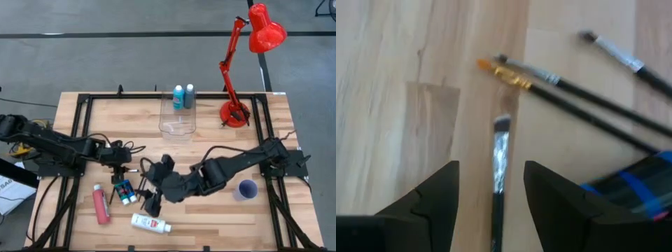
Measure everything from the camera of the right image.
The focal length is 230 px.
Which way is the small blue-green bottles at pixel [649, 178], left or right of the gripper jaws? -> Right
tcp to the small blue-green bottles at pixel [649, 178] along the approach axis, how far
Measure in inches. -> About 0.8 in
